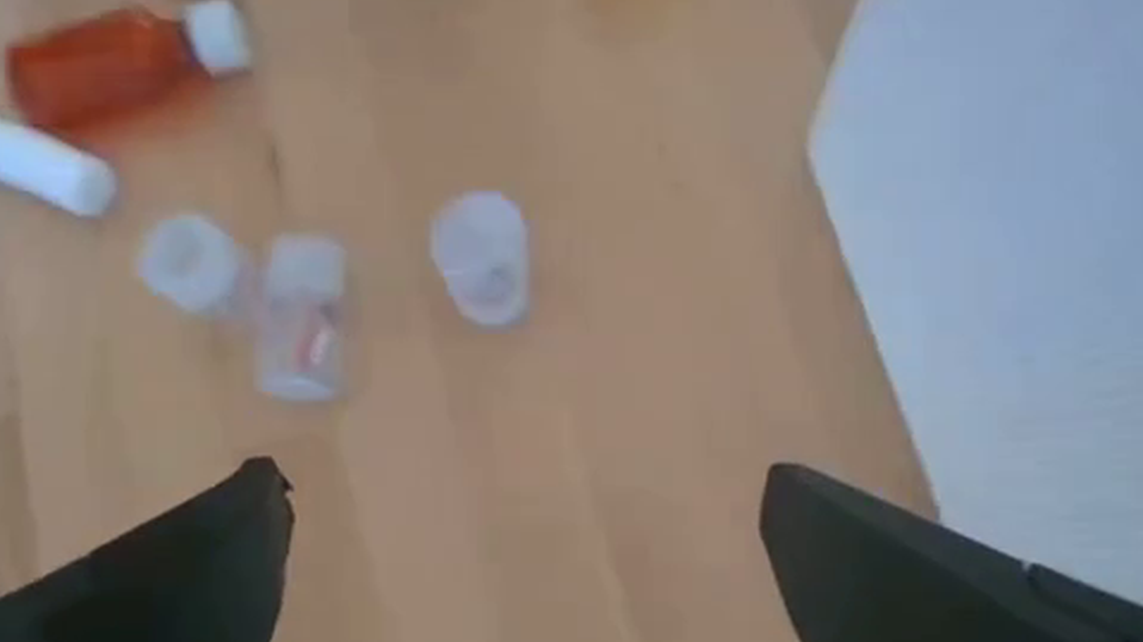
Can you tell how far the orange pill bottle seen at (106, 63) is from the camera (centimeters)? Somewhere near 33.9 cm.
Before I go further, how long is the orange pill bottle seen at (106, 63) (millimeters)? Roughly 109 mm.
